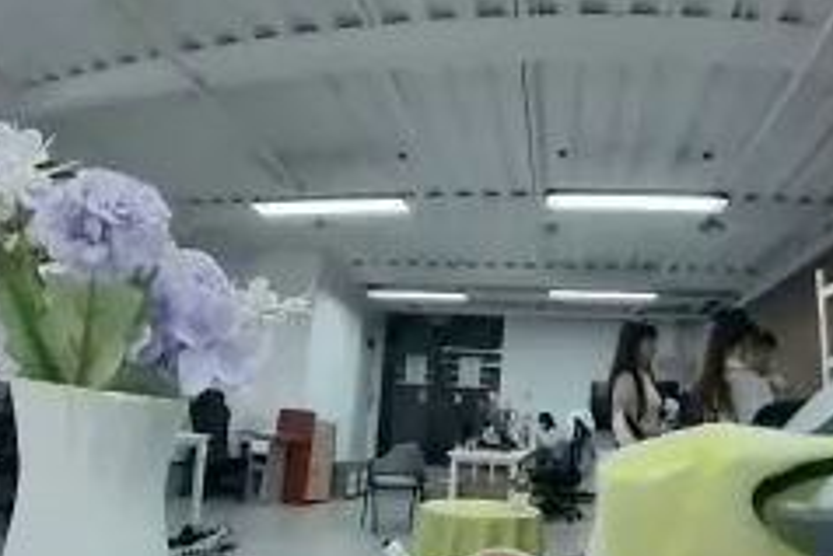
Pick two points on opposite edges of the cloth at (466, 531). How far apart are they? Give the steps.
Real span ≈ 51.5 cm
Opposite edges: (413, 535), (539, 526)
Span in the image = √((539 - 413)² + (535 - 526)²) = 126 px
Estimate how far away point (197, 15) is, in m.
2.324
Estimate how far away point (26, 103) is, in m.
2.775
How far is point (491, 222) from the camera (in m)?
4.688
